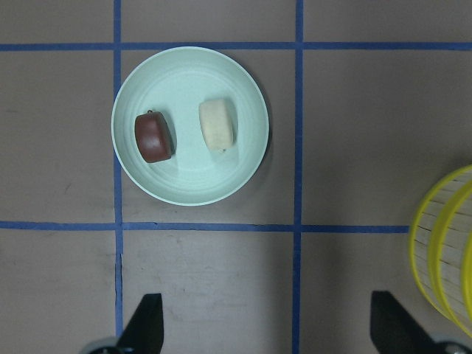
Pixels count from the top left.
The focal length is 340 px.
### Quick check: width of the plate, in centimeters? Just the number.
19.9

